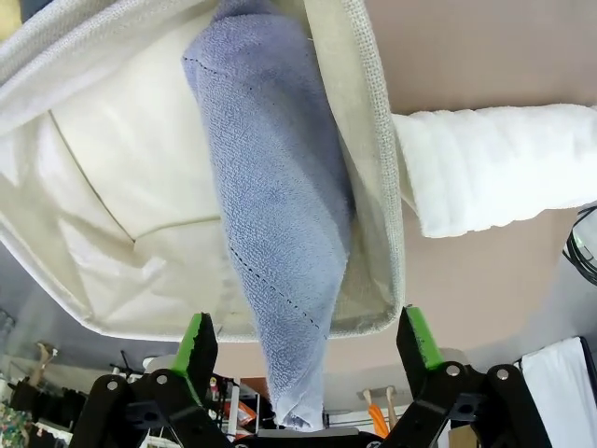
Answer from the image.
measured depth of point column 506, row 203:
8.4 inches
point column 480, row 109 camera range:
9.0 inches
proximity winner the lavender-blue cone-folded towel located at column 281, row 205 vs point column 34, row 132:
The lavender-blue cone-folded towel located at column 281, row 205
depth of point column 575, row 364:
97.7 inches
